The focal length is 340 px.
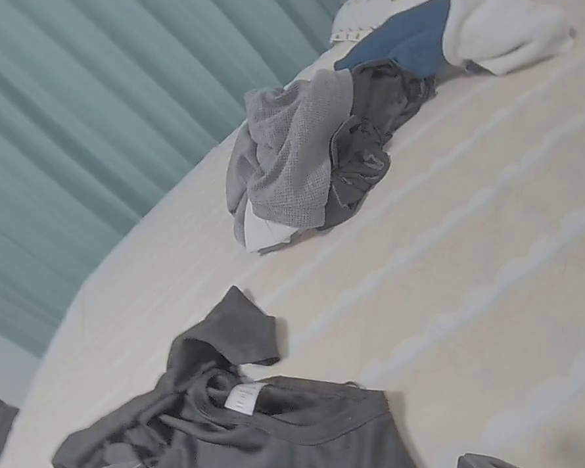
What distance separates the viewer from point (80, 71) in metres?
1.350

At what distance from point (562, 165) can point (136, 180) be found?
1.753 m

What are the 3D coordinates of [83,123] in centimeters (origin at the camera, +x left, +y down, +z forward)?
(98.8, -55.6, 147.1)

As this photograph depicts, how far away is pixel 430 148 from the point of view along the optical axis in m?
0.353

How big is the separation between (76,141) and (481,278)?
182.3 cm

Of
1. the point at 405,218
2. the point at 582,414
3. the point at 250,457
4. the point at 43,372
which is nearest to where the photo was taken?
the point at 582,414

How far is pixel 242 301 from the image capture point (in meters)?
0.351

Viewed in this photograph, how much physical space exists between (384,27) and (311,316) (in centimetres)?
38.9

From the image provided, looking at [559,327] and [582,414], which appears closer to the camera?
[582,414]

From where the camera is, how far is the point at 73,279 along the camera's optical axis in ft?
6.199

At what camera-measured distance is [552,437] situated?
116mm

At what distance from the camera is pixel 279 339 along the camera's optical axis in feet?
0.970

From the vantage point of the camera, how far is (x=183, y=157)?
1.623 meters

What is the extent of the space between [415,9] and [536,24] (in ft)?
0.488

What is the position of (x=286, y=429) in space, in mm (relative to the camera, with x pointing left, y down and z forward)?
(4, 135, 212)

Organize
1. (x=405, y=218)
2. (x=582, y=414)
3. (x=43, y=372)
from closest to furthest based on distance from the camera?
(x=582, y=414)
(x=405, y=218)
(x=43, y=372)

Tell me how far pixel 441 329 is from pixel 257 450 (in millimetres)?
161

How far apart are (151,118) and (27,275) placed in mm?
1327

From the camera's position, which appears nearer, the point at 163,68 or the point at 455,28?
the point at 455,28

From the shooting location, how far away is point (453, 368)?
0.581 feet

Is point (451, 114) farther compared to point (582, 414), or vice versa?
point (451, 114)

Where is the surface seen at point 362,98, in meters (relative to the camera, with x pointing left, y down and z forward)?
(-0.083, -0.163, 0.400)

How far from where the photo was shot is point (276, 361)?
0.912 ft
